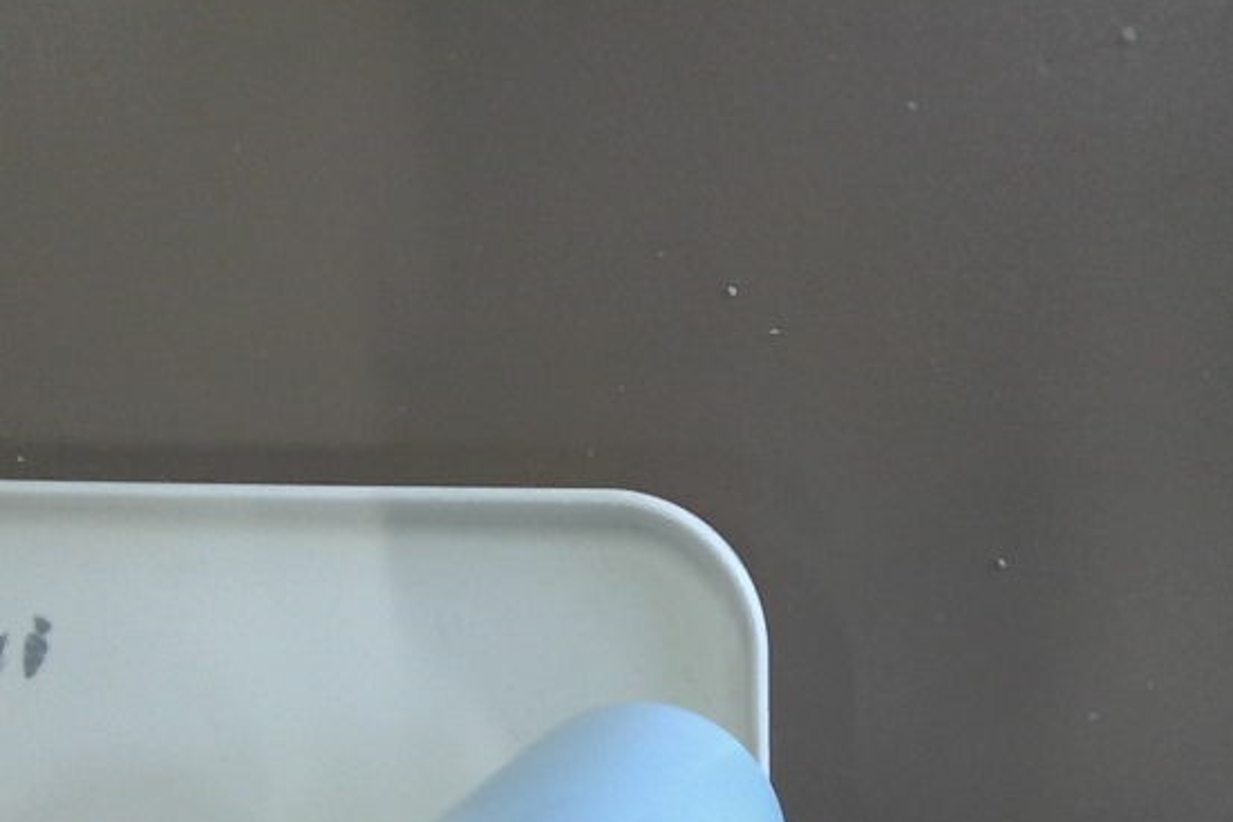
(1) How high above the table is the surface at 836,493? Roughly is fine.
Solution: 0.00 m
